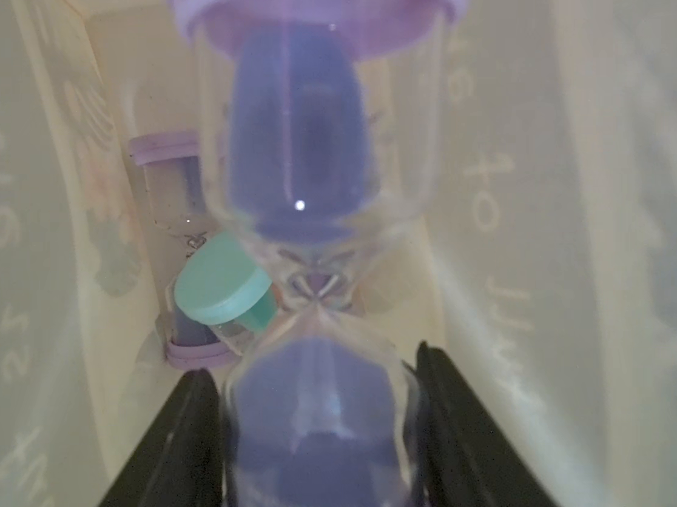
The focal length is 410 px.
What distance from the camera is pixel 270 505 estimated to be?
7.0 centimetres

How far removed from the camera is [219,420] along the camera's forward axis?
80 millimetres

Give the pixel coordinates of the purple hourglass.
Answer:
(306, 143)

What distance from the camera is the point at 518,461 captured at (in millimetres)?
68

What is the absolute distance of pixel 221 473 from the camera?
0.079 metres

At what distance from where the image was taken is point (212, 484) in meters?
0.076

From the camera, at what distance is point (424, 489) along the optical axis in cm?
7.8

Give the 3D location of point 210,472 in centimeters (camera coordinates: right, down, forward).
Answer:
(-2.5, 4.0, 7.5)

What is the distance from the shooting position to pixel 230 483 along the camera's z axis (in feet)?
0.248

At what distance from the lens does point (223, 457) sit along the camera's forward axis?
0.078 meters
